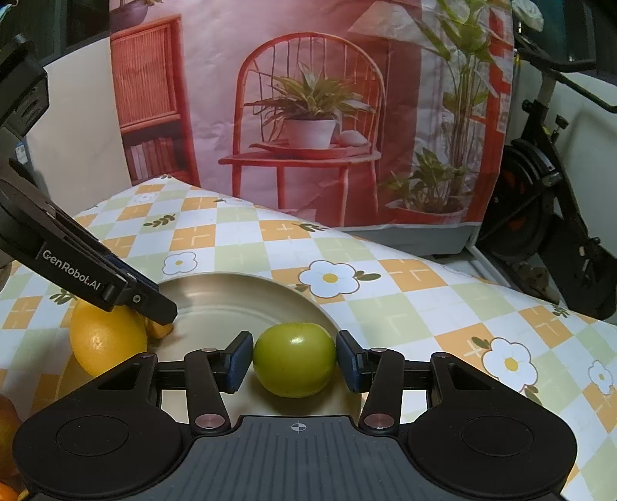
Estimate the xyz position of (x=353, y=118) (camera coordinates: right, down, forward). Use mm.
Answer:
(158, -415, 702)

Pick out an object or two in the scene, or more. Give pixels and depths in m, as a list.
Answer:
- green fruit [295, 360]: 0.126 m

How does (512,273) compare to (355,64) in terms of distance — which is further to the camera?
(512,273)

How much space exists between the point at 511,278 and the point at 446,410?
1.221m

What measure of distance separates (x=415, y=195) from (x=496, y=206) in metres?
0.412

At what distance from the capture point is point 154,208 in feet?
1.330

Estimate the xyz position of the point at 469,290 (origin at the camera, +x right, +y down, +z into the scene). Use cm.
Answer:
(17.1, 2.0, 24.5)

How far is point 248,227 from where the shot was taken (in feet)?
1.142

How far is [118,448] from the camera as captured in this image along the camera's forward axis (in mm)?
41

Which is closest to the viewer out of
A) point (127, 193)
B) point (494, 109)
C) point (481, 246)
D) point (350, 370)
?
point (350, 370)

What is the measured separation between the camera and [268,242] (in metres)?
0.316

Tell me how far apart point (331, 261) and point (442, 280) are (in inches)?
4.50

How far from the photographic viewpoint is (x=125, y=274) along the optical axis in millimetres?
138

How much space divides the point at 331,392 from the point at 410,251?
0.977 metres

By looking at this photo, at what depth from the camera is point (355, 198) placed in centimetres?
85.3

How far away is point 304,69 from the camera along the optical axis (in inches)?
23.89

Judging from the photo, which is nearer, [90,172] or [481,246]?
[90,172]

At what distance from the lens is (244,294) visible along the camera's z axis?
21.8 cm
